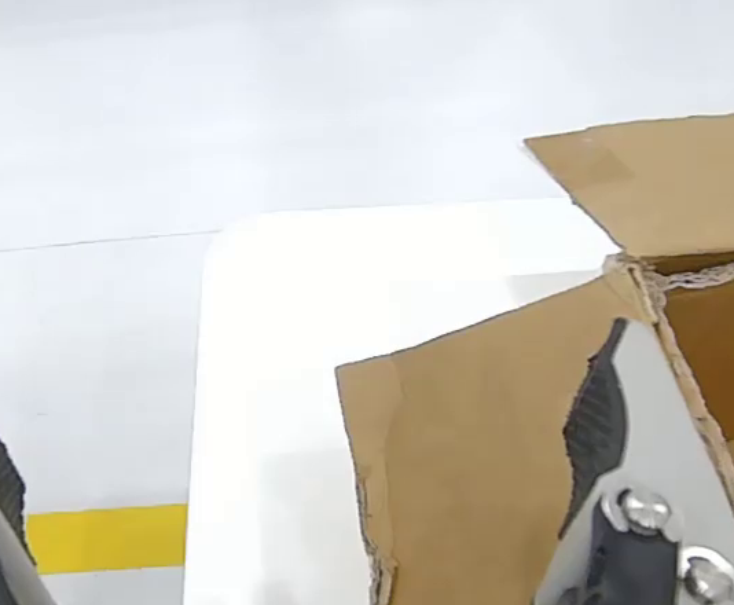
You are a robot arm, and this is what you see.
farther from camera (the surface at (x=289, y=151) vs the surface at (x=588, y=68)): the surface at (x=588, y=68)
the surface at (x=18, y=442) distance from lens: 105 cm
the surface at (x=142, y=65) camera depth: 174 cm
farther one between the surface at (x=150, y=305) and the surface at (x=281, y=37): the surface at (x=281, y=37)
